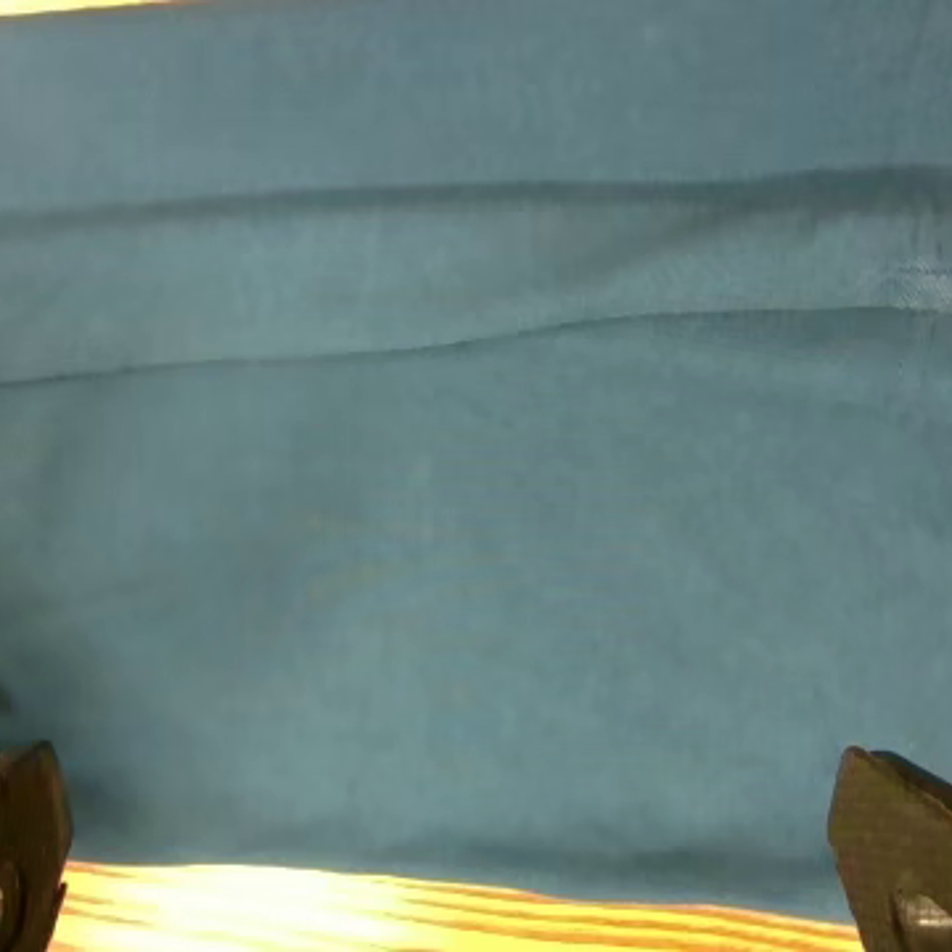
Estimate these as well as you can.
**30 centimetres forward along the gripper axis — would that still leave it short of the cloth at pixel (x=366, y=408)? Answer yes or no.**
no

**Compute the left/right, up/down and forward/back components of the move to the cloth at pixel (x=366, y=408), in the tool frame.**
left 3.6 centimetres, then down 3.0 centimetres, then forward 20.3 centimetres

